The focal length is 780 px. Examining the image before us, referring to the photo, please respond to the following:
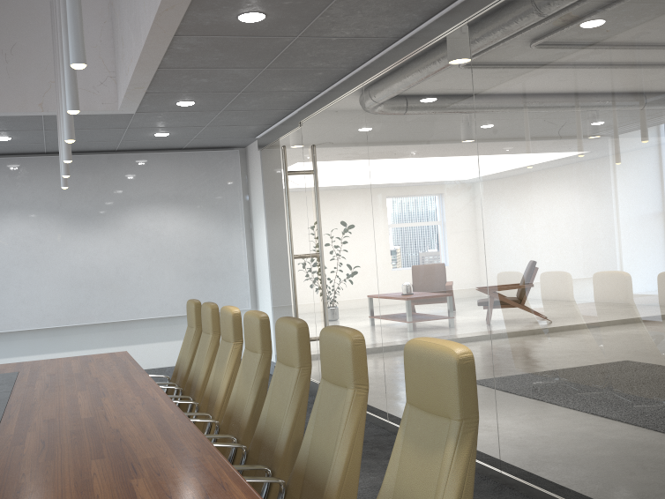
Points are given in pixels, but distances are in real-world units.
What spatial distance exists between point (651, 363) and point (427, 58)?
3.14 metres

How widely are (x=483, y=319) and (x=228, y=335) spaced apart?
1.87 meters

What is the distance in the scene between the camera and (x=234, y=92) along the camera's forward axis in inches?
322

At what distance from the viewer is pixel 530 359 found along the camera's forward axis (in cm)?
525

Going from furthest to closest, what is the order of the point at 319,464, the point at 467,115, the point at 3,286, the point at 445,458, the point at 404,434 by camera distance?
the point at 3,286
the point at 467,115
the point at 319,464
the point at 404,434
the point at 445,458

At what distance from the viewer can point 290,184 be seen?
10.0 meters

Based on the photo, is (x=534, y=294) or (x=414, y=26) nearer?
(x=534, y=294)

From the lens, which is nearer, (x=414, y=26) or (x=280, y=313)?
(x=414, y=26)

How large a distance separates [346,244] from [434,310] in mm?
2018

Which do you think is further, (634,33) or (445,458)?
(634,33)

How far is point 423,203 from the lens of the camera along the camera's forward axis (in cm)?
655

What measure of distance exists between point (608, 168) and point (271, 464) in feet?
8.04

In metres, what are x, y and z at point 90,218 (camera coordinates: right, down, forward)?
(-3.54, -0.46, 11.27)

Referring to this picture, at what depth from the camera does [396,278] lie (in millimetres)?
7163

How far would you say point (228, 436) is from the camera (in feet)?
15.5

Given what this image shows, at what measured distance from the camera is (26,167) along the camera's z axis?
36.1 ft

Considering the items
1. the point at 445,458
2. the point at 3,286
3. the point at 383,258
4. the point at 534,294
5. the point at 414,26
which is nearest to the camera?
the point at 445,458

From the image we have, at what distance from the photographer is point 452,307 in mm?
6201

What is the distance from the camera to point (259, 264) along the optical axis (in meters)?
11.9

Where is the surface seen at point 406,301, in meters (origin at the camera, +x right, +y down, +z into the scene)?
(0.65, 0.47, 7.01)

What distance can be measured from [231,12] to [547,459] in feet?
12.2

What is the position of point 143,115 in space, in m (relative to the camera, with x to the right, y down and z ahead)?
(-2.19, -1.56, 8.98)

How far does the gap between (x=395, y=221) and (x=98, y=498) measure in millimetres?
4622
